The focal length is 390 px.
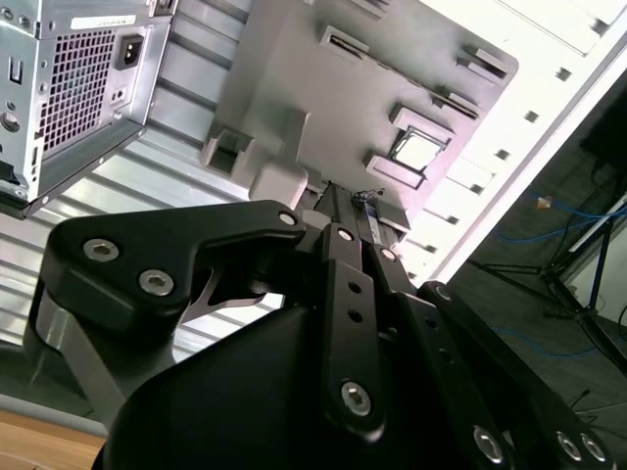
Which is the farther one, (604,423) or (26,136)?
(604,423)

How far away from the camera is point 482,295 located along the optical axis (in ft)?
4.733

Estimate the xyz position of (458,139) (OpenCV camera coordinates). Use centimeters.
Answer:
(13.1, -8.4, 34.7)

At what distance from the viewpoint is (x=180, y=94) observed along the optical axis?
1.125ft

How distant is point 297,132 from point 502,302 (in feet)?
4.604

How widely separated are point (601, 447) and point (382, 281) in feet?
0.199

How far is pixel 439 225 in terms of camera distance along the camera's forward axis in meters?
0.404

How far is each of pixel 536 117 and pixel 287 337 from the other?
14.07 inches

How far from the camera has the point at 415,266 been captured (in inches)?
16.98

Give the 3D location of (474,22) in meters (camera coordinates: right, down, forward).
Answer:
(0.129, -0.168, 0.305)

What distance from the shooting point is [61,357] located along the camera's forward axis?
3.16 inches

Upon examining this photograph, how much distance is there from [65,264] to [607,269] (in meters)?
1.552

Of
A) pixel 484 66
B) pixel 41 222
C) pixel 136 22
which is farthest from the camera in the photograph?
pixel 41 222

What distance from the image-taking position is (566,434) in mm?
82

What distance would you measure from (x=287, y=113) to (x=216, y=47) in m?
0.079

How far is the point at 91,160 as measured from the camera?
0.895 feet

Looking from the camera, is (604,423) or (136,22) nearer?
(136,22)

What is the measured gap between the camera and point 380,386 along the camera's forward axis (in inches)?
2.70

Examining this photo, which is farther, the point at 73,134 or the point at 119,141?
the point at 119,141

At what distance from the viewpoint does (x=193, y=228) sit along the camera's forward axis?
9.3cm

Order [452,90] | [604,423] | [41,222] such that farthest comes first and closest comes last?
[604,423]
[41,222]
[452,90]

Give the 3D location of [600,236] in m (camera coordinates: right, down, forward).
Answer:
(0.880, 0.011, 1.173)

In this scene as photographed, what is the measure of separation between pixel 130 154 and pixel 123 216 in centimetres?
32.4
